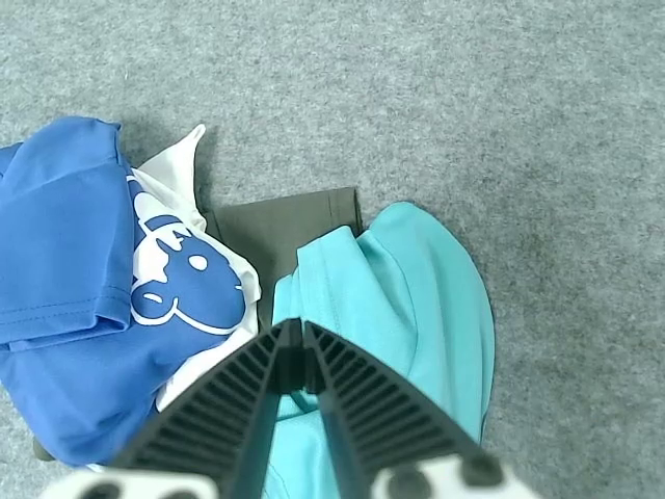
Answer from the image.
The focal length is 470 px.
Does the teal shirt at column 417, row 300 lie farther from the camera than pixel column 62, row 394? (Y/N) Y.
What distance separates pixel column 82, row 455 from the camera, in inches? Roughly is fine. ~9 inches.
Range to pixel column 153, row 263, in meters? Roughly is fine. ~0.25 meters.
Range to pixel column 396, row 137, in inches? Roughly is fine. ~12 inches.
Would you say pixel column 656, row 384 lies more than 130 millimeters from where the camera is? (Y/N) Y.
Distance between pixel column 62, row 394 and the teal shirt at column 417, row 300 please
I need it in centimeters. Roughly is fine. ~18 centimeters.
